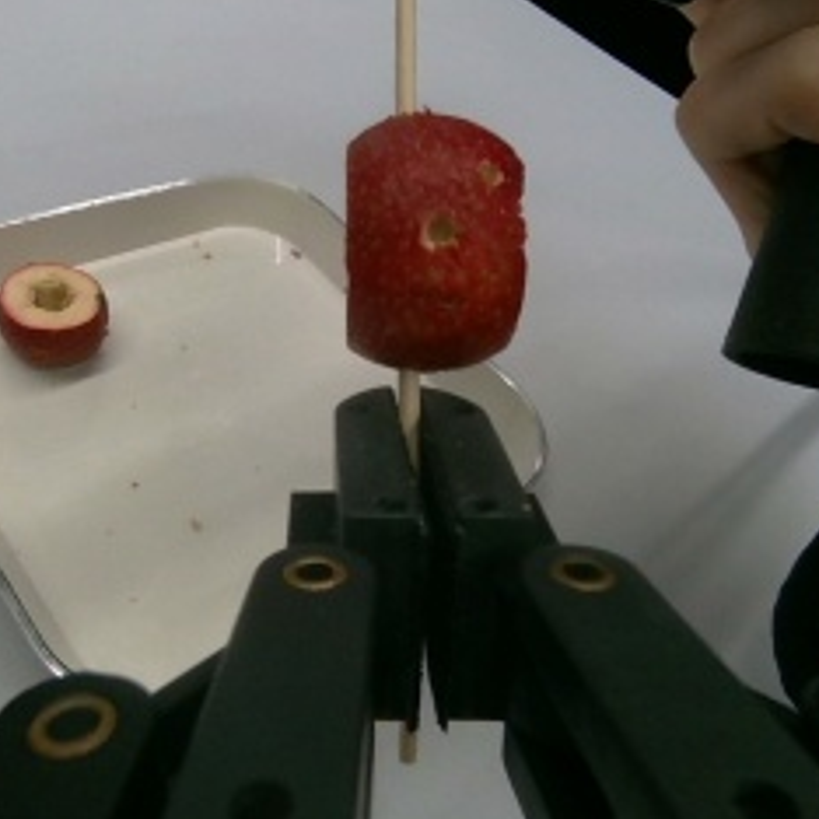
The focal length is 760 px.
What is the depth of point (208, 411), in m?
0.215
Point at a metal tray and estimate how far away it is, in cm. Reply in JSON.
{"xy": [120, 467], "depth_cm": 19.6}
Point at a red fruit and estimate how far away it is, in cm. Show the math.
Pixel: (435, 173)
Opposite edges: (435, 117), (435, 369)
Size in the image = 369 - 117 = 252 px
Real size ≈ 2.8 cm
Distance from the camera = focal length × real size / size in the image = 760 × 2.8 / 252 = 8.4 cm
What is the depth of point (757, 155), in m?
0.124
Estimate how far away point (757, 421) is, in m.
0.279
